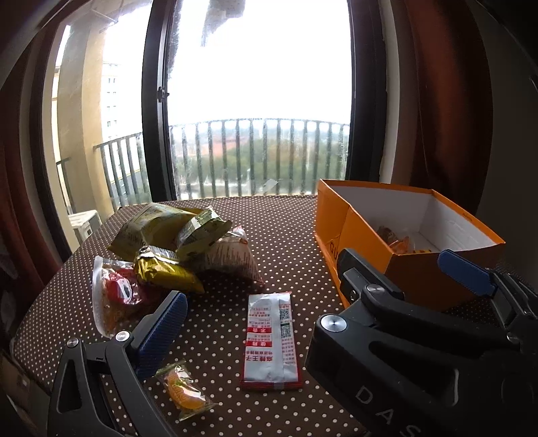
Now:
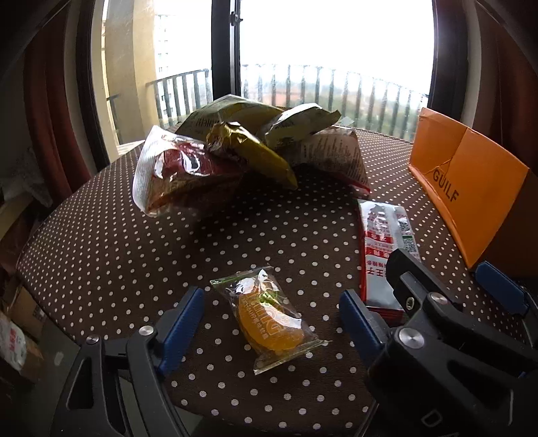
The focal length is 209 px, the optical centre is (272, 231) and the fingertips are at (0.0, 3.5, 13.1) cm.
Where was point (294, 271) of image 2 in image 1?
[201, 361]
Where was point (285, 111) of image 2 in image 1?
[194, 216]
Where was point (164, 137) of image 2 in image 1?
[106, 265]
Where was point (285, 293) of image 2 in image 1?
[195, 376]
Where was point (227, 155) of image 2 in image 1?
[147, 283]
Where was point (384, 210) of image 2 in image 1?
[269, 303]
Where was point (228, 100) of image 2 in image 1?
[148, 213]
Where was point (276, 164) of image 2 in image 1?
[184, 281]
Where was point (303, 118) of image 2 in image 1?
[202, 232]
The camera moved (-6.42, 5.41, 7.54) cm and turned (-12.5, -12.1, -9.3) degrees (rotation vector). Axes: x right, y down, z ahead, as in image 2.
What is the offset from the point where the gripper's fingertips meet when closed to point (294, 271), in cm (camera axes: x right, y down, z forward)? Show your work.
In image 1: (201, 361)
Lens distortion: too large to triangulate
Estimated depth ≈ 13.6 cm
Right of the camera = (x − centre x) × depth / focal length = (294 − 272) × 13.6 / 209 = 1.4 cm
Down from the camera = (y − centre y) × depth / focal length = (271 − 231) × 13.6 / 209 = 2.6 cm
From the fingertips = (right, down, depth) − fingertips = (1.4, 2.6, 13.6) − (0.0, 3.5, 13.1) = (1.4, -0.9, 0.5) cm
Would the fingertips close on that exact spot? maybe
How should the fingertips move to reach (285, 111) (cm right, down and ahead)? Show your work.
In image 1: (194, 216)
Lens distortion: too large to triangulate
Estimated depth ≈ 25.3 cm
Right of the camera ≈ 1.8 cm
Down from the camera ≈ -16.6 cm
From the fingertips = (right, down, depth) − fingertips = (1.8, -16.6, 25.3) − (0.0, 3.5, 13.1) = (1.8, -20.1, 12.2) cm
Would the fingertips close on that exact spot? no
